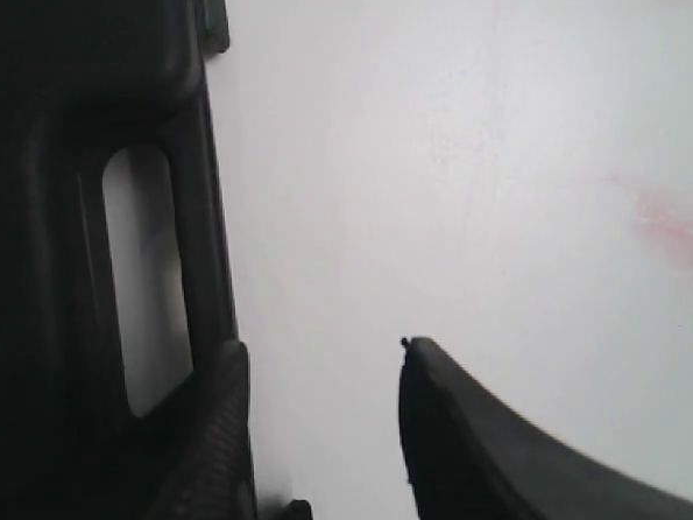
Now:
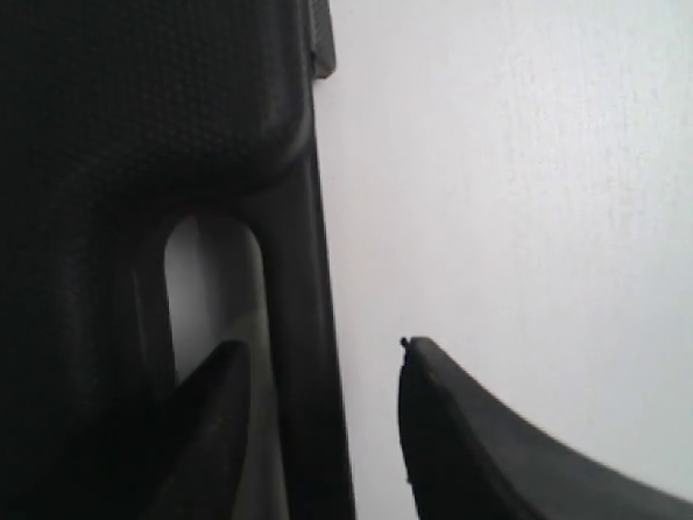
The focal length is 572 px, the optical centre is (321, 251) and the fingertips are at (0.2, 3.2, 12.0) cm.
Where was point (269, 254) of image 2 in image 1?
[174, 167]
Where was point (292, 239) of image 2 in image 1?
[190, 153]
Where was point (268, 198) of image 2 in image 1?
[171, 123]
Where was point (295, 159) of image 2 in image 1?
[190, 96]
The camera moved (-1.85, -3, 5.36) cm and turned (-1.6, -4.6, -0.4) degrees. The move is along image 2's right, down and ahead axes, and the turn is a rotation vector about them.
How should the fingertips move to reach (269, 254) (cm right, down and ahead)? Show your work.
In image 1: (174, 167)
Lens distortion: small
Corrected for the turn = (174, 167) rotated by (1.6, 4.6, 0.4) degrees = (222, 151)
Parallax in y = 151 - 254 = -103 px
Pixels from centre = 151 - 251 = -100 px
Depth = (focal length × move down - pixels from centre × move ahead) / parallax = (572 × (-3) - (-100) × 5.36) / (-103) = (-1716 - (-536)) / (-103) = -1180 / (-103) = 11.5 cm
Right of the camera = (x - centre x) × depth / focal length = (269 - 321) × 11.5 / 572 = -1.0 cm
Down from the camera = (y - centre y) × depth / focal length = (254 - 251) × 11.5 / 572 = 0.1 cm
From the fingertips = (right, down, depth) - fingertips = (-1.0, 0.1, 11.5) - (0.2, 3.2, 12.0) = (-1.2, -3.1, -0.5) cm
Between the fingers? no
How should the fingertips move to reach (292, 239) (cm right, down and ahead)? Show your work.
In image 1: (190, 153)
Lens distortion: small
Corrected for the turn = (190, 153) rotated by (1.6, 4.6, 0.4) degrees = (238, 137)
Parallax in y = 137 - 239 = -102 px
Pixels from centre = 137 - 251 = -114 px
Depth = (focal length × move down - pixels from centre × move ahead) / parallax = (572 × (-3) - (-114) × 5.36) / (-102) = (-1716 - (-611.04)) / (-102) = -1104.96 / (-102) = 10.8 cm
Right of the camera = (x - centre x) × depth / focal length = (292 - 321) × 10.8 / 572 = -0.5 cm
Down from the camera = (y - centre y) × depth / focal length = (239 - 251) × 10.8 / 572 = -0.2 cm
From the fingertips = (right, down, depth) - fingertips = (-0.5, -0.2, 10.8) - (0.2, 3.2, 12.0) = (-0.7, -3.4, -1.2) cm
Between the fingers? no
